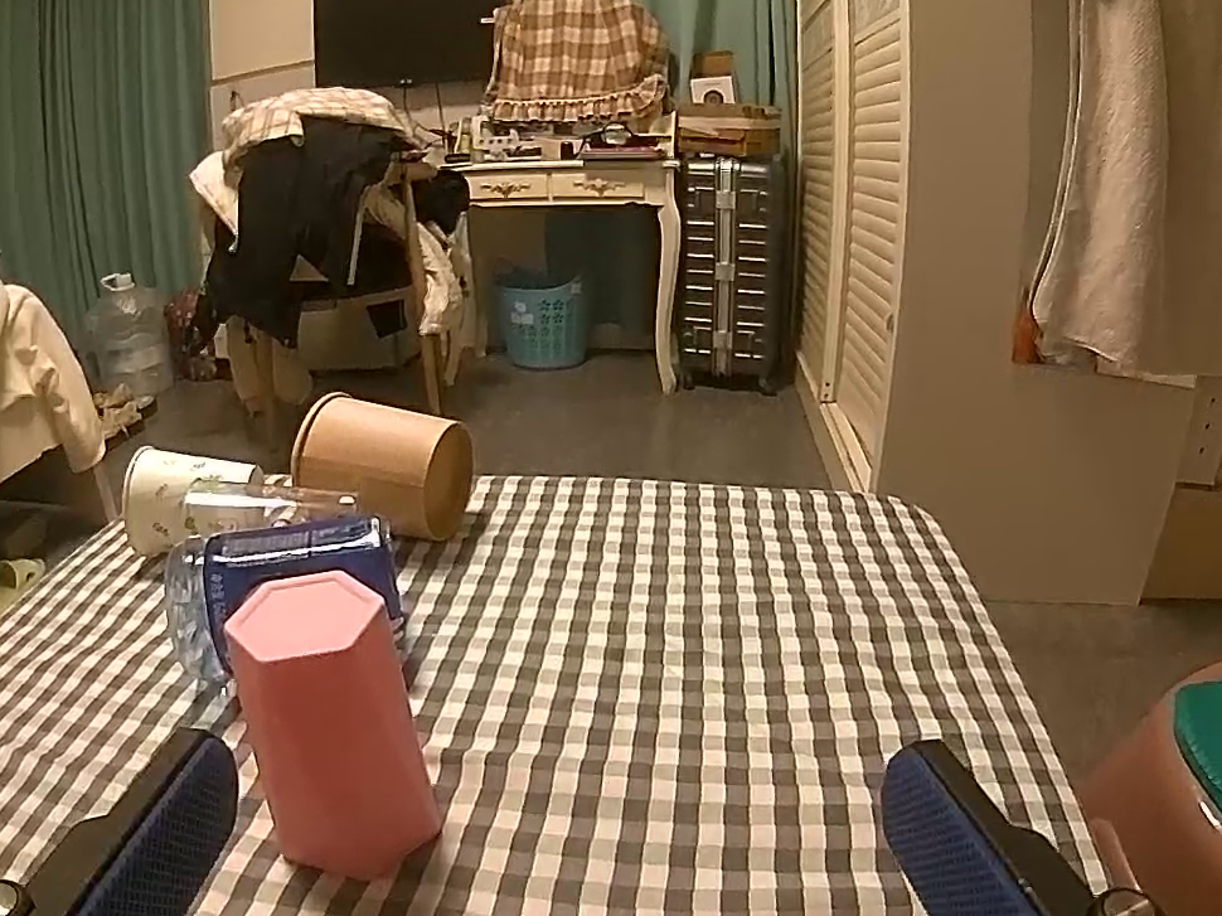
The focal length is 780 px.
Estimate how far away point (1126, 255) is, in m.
0.899
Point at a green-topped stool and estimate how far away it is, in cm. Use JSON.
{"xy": [1182, 803], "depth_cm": 31.0}
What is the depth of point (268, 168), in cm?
148.2
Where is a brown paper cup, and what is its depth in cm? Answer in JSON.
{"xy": [398, 461], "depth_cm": 43.7}
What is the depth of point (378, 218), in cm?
176.5
